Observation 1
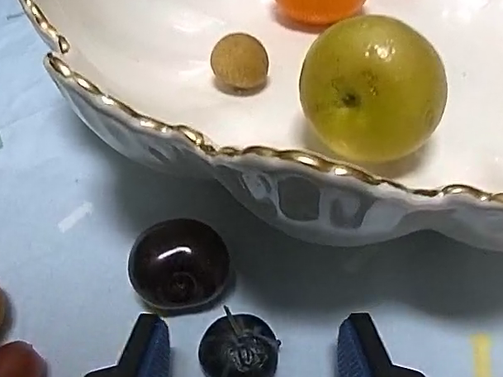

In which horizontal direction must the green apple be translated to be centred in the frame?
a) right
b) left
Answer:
b) left
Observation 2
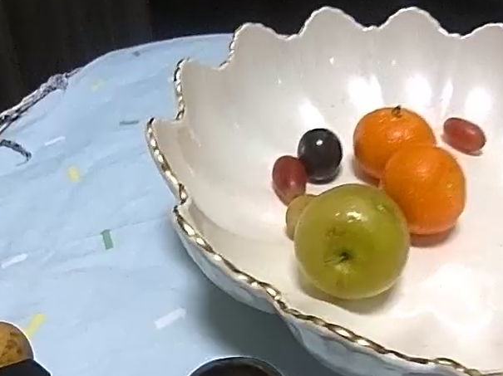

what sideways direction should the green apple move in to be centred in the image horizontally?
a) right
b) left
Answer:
b) left
